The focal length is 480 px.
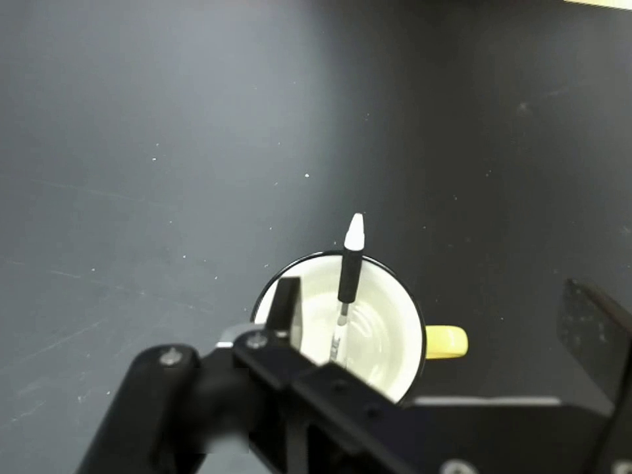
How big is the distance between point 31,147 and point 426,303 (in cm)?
32.7

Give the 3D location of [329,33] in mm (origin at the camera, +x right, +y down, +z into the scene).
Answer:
(12, -179, 424)

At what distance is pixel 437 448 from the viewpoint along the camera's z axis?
7.2cm

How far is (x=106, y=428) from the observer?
0.09 meters

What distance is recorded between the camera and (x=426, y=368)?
33.6 cm

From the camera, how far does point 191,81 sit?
1.343ft

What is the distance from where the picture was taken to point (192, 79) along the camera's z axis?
0.41 metres

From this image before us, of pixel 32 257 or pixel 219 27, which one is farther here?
pixel 219 27

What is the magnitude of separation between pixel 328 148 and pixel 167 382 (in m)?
0.31

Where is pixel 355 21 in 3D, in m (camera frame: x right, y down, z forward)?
(0.036, -0.191, 0.428)

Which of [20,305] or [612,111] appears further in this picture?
[612,111]

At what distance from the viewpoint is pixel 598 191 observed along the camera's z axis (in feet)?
1.23

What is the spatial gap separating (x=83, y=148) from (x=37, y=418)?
0.653ft

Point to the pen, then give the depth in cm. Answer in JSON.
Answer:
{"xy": [349, 273], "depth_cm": 26.5}

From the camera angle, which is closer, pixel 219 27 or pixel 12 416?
pixel 12 416

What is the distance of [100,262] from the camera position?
1.187 ft

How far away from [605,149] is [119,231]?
392mm

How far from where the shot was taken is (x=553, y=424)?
0.09 m
